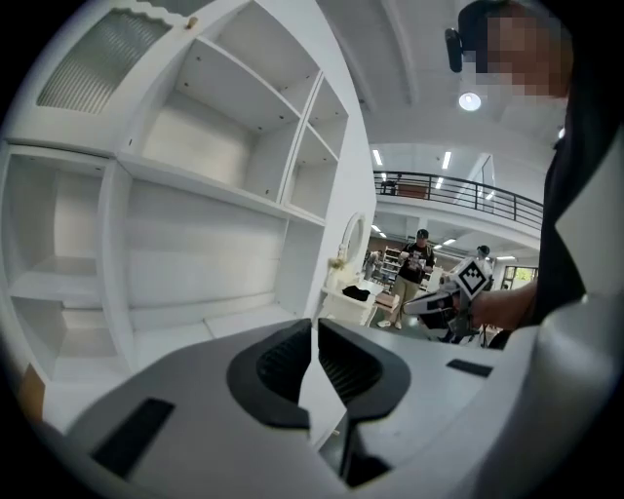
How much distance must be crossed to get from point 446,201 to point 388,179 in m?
1.860

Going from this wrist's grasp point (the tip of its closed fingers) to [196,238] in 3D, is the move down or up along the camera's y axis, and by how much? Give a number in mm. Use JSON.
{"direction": "up", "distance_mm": 92}

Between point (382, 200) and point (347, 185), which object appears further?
point (382, 200)

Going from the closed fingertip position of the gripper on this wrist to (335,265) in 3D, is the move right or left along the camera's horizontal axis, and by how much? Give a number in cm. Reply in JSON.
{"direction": "right", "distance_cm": 20.8}

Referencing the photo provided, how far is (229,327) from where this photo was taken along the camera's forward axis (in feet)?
1.660

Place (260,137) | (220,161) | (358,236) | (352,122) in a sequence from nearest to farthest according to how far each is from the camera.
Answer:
1. (220,161)
2. (260,137)
3. (352,122)
4. (358,236)

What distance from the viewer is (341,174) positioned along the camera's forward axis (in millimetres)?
1168

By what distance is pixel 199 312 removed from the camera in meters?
0.483

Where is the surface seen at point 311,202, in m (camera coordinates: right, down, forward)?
(-0.006, -0.230, 0.701)

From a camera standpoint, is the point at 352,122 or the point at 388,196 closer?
the point at 352,122

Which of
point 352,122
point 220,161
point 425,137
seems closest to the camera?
point 220,161

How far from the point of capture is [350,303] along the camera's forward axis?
121.0cm

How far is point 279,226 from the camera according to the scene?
2.483ft

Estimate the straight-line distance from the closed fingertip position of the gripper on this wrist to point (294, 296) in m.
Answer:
0.674

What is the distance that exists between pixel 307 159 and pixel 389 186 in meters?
4.473

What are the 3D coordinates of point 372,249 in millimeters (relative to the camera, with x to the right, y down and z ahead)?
(2403, 43, 5610)

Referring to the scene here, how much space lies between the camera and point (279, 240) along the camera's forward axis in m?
0.778

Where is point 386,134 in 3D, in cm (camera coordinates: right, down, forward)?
(230.8, -360.1, 361.1)

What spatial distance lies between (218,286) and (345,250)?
120.0 centimetres

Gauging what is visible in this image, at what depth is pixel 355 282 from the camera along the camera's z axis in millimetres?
1677

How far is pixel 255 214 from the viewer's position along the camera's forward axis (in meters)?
0.629

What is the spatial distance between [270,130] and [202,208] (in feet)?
1.294

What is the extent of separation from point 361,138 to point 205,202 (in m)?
1.649

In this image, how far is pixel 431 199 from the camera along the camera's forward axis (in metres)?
3.355

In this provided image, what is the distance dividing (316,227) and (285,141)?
0.388m

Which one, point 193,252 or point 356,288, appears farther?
point 356,288

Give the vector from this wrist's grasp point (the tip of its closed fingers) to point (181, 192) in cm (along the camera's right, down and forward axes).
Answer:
(-43.6, -23.9, 25.9)
